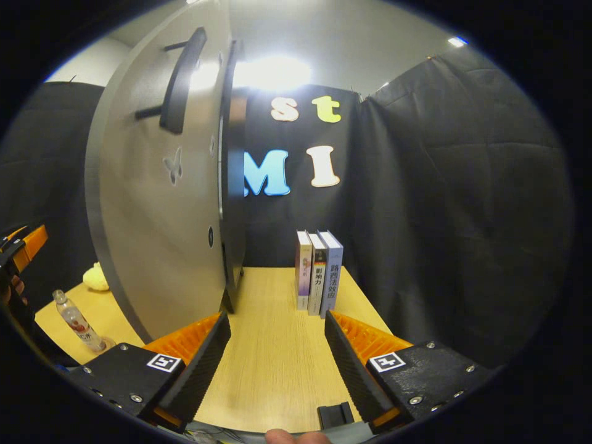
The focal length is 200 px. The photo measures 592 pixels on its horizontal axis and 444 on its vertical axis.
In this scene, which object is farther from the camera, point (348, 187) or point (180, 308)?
point (348, 187)

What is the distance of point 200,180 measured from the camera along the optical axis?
10.59 inches

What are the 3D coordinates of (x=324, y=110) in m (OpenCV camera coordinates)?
(0.216, -0.871, 1.141)

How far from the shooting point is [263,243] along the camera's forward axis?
978 mm

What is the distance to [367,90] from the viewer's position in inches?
47.89

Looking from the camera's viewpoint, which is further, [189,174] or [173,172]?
[189,174]

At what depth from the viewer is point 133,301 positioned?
89 millimetres

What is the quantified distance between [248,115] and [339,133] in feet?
1.916

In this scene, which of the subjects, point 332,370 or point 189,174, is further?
point 332,370

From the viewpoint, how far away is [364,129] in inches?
42.49

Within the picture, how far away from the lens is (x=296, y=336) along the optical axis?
415 millimetres

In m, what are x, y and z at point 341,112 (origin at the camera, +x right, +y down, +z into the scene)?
(0.336, -0.866, 1.155)

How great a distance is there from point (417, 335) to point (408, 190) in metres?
0.775

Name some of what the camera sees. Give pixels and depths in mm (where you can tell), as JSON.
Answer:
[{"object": "round coaster", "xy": [107, 341]}, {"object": "clear bottle", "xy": [78, 322]}, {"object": "cabinet door", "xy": [153, 216], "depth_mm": 134}]

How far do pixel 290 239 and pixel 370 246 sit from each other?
42.2 centimetres

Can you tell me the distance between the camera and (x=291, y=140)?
105.9 cm

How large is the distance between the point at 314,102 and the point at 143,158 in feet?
4.524

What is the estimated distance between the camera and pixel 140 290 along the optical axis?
10.2 centimetres
